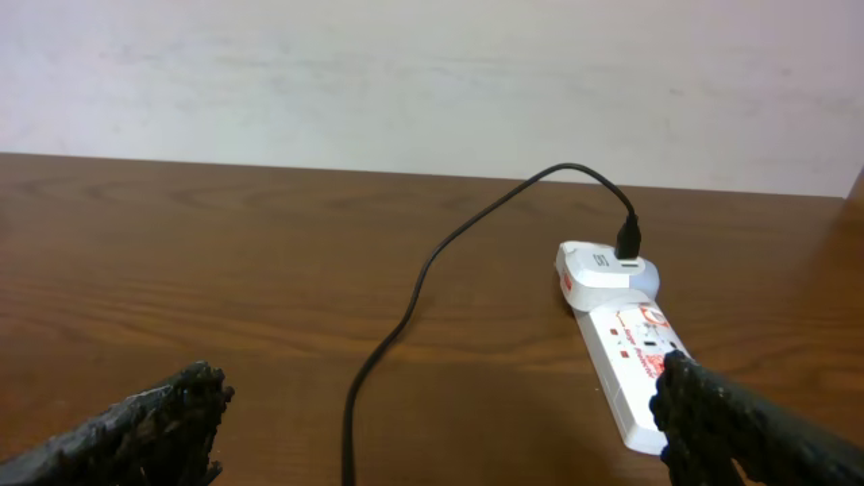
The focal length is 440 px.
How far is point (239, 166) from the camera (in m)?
0.621
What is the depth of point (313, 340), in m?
0.335
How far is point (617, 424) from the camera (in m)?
0.279
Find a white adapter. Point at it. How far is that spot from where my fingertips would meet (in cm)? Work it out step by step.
Where the fingertips would meet: at (427, 401), depth: about 9.5 cm
White adapter: at (610, 285), depth: about 33.2 cm
Ahead = object depth - fingertip depth = 33.2 - 9.5 = 23.7 cm
Right of the fingertips: about 13.9 cm
Down from the fingertips: about -0.1 cm
Straight-line distance = sqrt(ahead^2 + right^2 + down^2) = sqrt(23.7^2 + 13.9^2 + (-0.1)^2) = 27.5 cm
